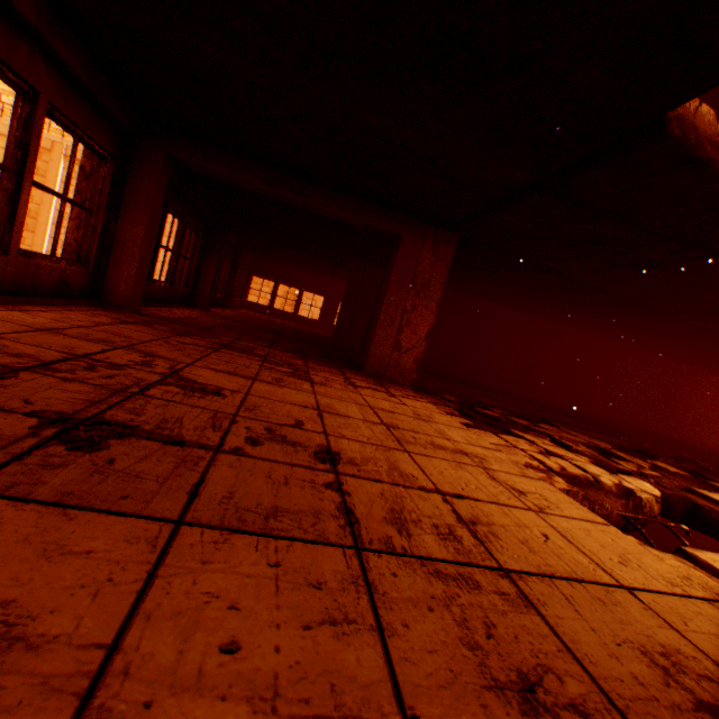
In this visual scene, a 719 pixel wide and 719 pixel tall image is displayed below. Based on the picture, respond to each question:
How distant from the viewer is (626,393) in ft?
43.2

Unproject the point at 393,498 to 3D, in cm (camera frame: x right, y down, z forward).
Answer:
(15, 63, 163)

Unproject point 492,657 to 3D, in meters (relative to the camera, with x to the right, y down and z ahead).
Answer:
(0.33, 0.74, 0.89)

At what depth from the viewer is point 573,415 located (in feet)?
33.3

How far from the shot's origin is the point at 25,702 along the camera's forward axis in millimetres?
554

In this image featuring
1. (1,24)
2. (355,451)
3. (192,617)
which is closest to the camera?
(192,617)

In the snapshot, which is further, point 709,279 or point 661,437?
point 661,437

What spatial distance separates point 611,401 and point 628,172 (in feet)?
41.0

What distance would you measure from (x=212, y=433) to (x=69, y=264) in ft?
14.2

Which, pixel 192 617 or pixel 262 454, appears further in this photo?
pixel 262 454

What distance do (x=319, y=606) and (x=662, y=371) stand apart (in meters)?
16.8

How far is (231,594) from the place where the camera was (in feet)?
2.82

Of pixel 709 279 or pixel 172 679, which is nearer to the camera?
pixel 172 679

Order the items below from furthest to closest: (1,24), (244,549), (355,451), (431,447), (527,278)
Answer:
(527,278) > (1,24) > (431,447) > (355,451) > (244,549)

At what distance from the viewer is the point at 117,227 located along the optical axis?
5129 millimetres

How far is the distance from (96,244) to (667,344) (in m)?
13.5

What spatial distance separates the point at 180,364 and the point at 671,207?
190 inches

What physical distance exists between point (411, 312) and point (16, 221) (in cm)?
498

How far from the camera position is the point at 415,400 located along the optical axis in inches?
183

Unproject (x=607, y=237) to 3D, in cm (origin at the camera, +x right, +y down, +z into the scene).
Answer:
(316, -155, 458)

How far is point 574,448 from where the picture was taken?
4711mm

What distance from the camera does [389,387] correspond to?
5230 mm

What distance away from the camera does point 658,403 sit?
1352cm
